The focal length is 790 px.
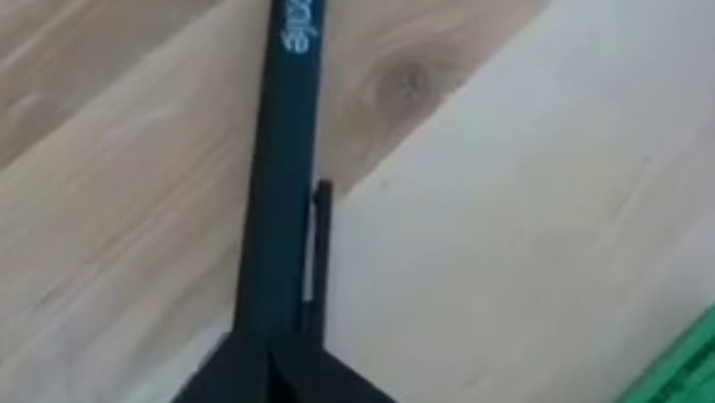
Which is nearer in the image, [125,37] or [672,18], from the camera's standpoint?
[125,37]

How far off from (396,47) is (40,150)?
67 mm

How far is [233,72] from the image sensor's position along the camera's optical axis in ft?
0.466

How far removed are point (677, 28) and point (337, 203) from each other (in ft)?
0.251

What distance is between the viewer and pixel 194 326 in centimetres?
12.1

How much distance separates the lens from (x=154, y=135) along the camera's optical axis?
0.438ft

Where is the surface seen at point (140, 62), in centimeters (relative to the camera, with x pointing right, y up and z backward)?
(-3.9, 2.5, -13.9)

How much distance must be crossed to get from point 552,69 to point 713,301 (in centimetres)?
4.8

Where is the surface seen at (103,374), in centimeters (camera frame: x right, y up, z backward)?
(-3.8, -2.6, -11.5)

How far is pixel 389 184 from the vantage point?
0.138 m

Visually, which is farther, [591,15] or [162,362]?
[591,15]

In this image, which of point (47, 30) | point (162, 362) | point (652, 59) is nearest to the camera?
point (162, 362)

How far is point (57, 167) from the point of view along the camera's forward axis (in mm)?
128

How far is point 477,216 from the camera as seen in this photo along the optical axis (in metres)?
0.139

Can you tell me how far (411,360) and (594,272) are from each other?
35 millimetres

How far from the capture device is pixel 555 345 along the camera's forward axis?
131mm

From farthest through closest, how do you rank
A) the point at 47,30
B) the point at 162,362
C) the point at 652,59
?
the point at 652,59
the point at 47,30
the point at 162,362

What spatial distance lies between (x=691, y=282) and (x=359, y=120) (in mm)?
60

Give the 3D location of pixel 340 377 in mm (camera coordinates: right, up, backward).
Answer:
(-2, -19, -88)

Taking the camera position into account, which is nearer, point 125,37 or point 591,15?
point 125,37

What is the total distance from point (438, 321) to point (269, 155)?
0.125ft

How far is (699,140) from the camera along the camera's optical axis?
0.503 ft

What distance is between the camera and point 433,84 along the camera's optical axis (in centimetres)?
14.8
